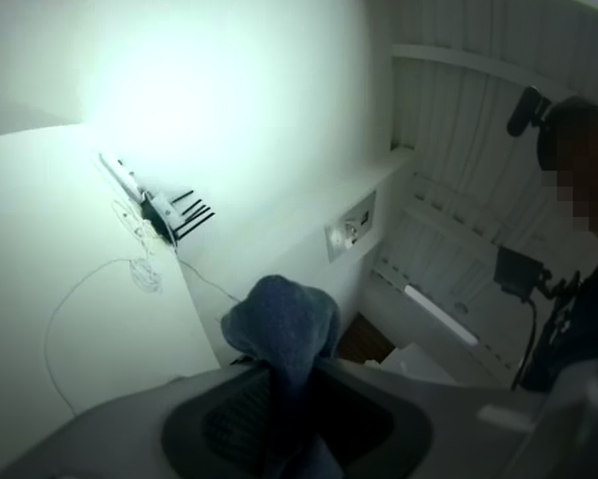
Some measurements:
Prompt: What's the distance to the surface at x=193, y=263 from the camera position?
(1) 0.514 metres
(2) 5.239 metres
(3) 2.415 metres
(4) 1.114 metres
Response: 4

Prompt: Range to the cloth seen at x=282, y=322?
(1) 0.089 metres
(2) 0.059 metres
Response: 1

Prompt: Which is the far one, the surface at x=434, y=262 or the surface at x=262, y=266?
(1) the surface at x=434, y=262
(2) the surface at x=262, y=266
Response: 1

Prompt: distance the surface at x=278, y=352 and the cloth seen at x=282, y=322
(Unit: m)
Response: 0.015 metres

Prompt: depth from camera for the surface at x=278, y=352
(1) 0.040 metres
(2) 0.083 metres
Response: 2

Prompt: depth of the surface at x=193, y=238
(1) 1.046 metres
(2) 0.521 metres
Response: 1

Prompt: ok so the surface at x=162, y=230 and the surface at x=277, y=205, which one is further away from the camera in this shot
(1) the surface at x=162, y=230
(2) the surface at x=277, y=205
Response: 2

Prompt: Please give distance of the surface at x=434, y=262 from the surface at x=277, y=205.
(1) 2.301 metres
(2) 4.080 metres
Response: 1

